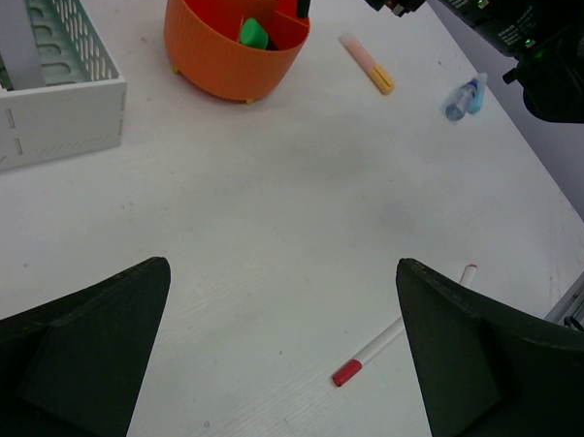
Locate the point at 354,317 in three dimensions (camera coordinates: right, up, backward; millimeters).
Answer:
(66, -104, -398)

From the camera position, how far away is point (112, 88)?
0.294m

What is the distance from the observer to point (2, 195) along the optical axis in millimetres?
305

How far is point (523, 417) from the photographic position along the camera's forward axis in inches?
2.62

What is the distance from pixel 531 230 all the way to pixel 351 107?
35.9cm

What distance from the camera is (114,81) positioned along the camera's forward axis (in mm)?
291

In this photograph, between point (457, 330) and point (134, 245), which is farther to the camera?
point (134, 245)

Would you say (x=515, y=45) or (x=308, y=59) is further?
(x=308, y=59)

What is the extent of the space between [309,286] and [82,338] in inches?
12.17

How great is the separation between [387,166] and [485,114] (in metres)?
0.314

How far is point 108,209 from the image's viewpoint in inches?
13.24

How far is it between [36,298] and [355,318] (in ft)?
0.943

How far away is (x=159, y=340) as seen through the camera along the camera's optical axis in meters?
0.310

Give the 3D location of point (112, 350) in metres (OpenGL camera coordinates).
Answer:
(-0.050, -0.037, -0.105)

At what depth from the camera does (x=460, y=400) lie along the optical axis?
0.091 meters

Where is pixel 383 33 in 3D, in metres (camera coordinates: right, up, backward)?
(0.160, 0.323, -0.659)

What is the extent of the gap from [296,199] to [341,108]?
177mm

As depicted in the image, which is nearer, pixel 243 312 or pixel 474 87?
pixel 243 312

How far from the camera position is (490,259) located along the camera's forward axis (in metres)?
0.531

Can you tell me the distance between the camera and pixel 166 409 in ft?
0.958

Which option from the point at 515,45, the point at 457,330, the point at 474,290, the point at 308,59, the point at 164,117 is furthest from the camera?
the point at 308,59

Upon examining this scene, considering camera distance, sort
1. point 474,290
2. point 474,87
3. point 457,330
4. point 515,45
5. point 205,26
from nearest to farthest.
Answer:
point 457,330, point 515,45, point 205,26, point 474,290, point 474,87

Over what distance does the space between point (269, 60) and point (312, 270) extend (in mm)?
219
